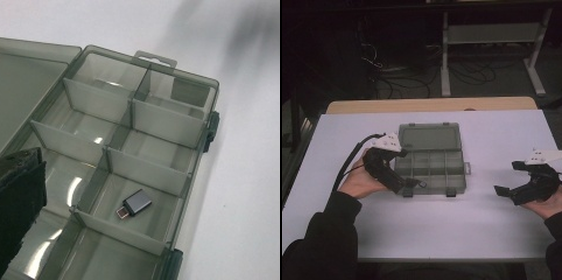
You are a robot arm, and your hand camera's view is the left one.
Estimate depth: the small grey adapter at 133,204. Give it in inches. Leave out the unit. 7.8
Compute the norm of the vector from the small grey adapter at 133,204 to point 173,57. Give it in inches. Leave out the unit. 7.4
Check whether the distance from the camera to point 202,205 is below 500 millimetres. yes
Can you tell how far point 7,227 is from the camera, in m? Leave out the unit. 0.067
